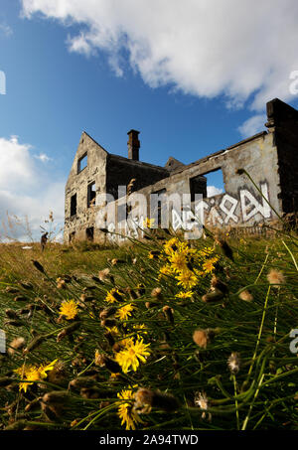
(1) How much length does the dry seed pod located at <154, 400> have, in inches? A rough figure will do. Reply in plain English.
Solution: The overall length of the dry seed pod located at <154, 400> works out to 1 inch.
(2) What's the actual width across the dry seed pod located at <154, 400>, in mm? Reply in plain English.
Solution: The dry seed pod located at <154, 400> is approximately 11 millimetres in width.
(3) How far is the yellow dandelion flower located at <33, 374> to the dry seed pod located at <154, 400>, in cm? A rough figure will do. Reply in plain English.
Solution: As the crow flies, the yellow dandelion flower located at <33, 374> to the dry seed pod located at <154, 400> is 9 centimetres.
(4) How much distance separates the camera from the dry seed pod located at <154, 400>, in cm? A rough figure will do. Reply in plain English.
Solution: The dry seed pod located at <154, 400> has a depth from the camera of 16 centimetres.
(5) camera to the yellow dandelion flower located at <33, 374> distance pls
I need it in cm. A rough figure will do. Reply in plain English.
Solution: Seen from the camera, the yellow dandelion flower located at <33, 374> lies at a depth of 21 centimetres.
